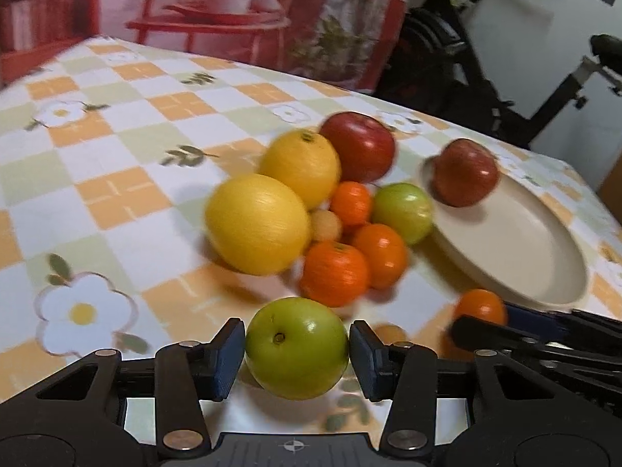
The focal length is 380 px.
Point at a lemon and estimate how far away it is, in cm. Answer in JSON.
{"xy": [258, 225], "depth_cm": 19.5}
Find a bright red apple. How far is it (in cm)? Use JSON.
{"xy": [363, 145], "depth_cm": 28.0}
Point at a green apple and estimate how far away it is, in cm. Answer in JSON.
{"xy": [295, 338], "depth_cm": 14.0}
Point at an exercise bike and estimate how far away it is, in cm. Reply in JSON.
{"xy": [434, 48], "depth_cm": 120.5}
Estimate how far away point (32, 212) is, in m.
0.21
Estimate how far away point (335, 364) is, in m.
0.14
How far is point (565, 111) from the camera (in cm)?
115.1
